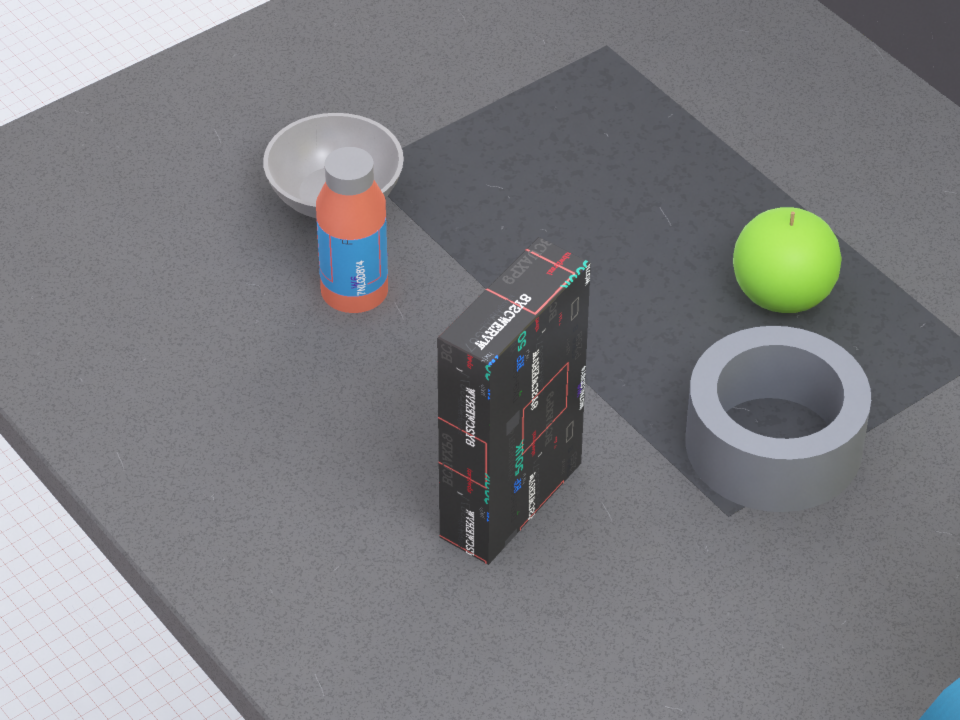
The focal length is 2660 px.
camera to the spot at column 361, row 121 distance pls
5.8 ft
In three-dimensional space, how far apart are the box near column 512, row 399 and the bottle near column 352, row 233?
0.7 ft
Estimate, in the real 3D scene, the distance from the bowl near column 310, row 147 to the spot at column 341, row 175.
0.5 ft
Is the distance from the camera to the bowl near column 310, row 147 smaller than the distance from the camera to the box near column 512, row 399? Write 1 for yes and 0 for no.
0
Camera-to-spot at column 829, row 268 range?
5.5 ft
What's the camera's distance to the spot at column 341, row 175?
5.3 ft
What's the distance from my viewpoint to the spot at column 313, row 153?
5.9 ft
